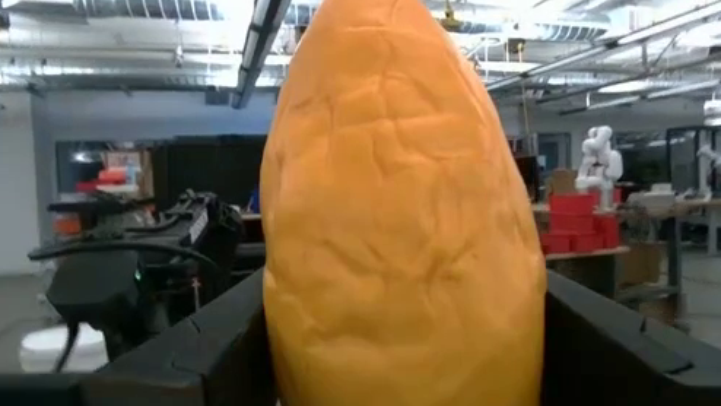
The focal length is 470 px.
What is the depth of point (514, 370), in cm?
7.3
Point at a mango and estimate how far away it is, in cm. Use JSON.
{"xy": [400, 222], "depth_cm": 7.2}
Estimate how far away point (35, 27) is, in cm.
405.9
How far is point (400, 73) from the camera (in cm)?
8.0
